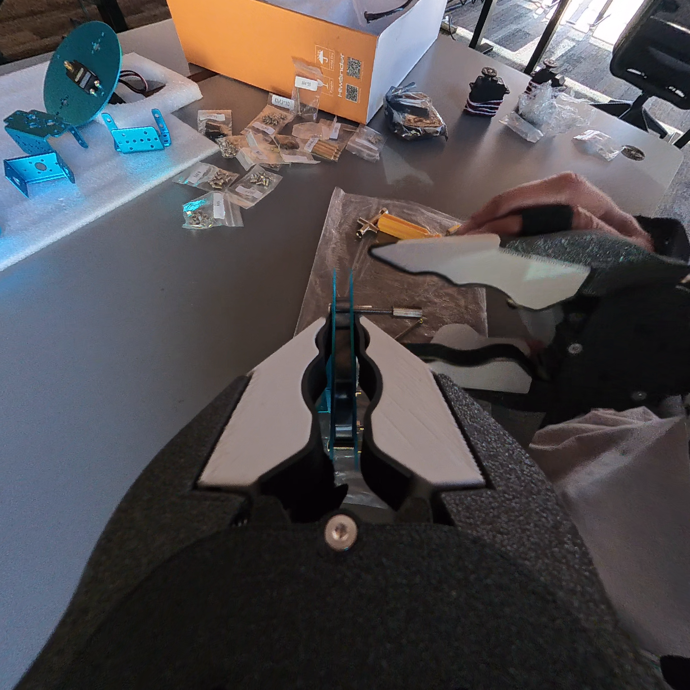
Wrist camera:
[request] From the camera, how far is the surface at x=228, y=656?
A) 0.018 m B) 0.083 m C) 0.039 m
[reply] C) 0.039 m
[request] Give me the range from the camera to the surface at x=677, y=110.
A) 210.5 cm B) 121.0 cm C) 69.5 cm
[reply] A) 210.5 cm
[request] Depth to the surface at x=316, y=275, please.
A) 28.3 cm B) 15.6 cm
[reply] A) 28.3 cm
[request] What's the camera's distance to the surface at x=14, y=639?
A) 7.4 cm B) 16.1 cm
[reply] B) 16.1 cm
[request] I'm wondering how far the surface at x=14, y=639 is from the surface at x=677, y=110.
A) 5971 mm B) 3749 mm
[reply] B) 3749 mm
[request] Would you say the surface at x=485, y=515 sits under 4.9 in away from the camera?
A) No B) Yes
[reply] B) Yes
